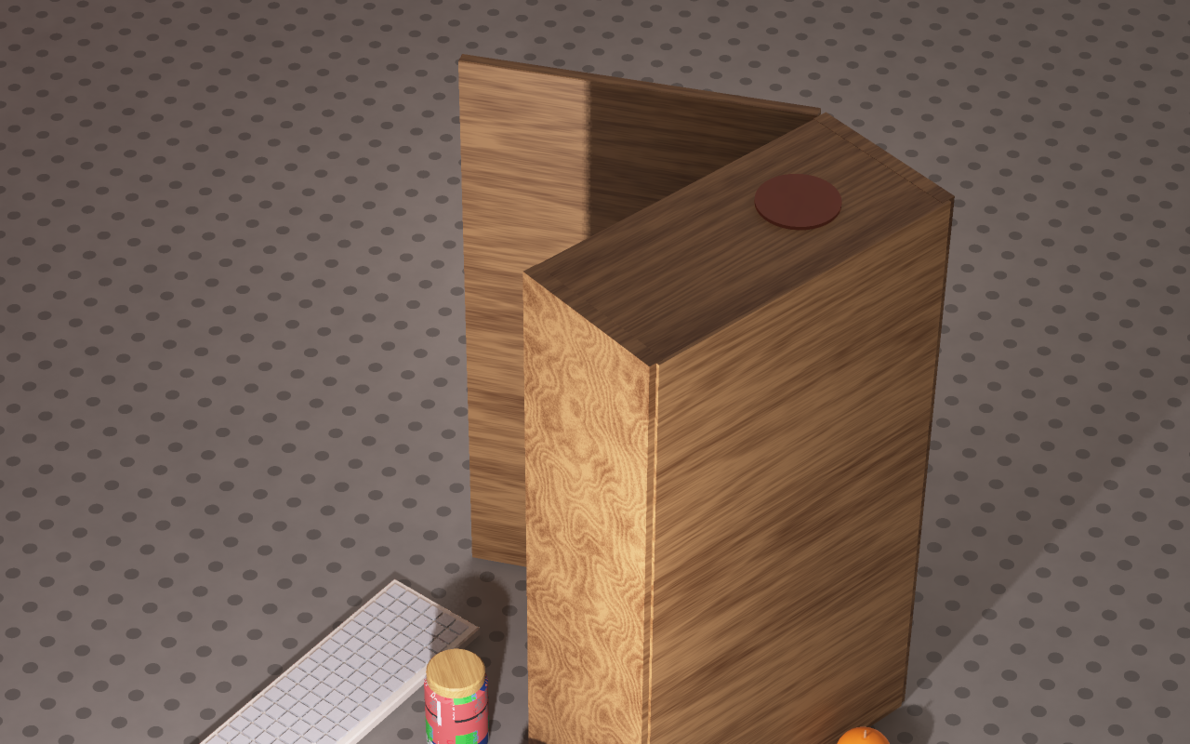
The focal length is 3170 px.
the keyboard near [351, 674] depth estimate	3.59 m
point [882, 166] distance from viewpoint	3.15 m
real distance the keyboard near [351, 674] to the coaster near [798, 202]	0.85 m
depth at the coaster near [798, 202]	3.10 m
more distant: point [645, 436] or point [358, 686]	point [358, 686]
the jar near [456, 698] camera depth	3.45 m
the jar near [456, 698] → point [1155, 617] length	0.84 m
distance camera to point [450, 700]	3.45 m
